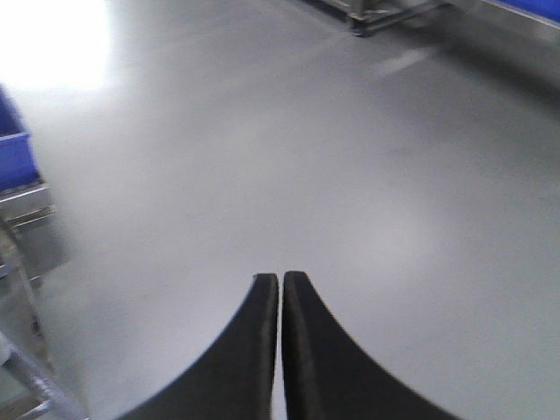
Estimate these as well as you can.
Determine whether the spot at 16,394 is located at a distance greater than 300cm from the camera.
Nope
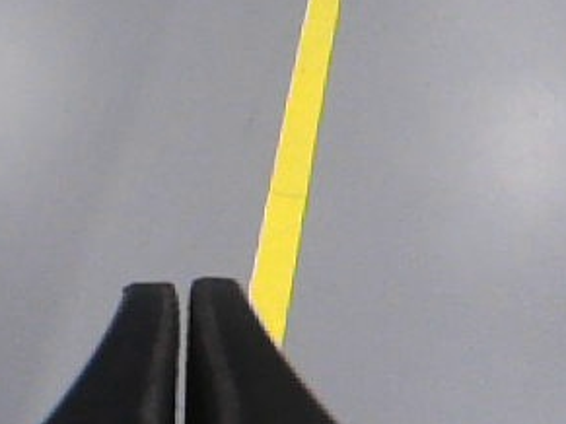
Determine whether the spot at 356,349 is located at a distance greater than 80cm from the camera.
Yep
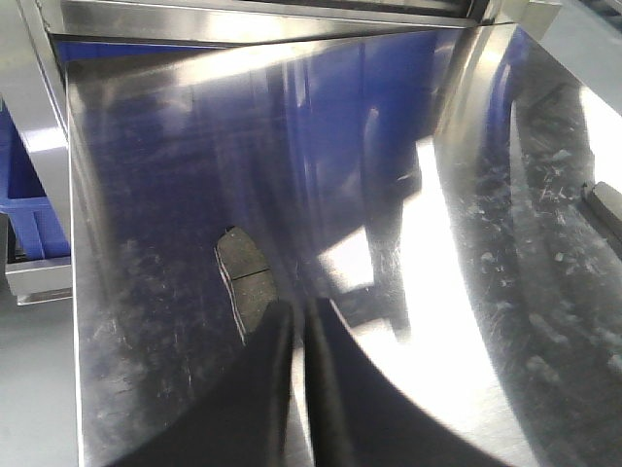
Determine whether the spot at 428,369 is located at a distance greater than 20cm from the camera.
Yep
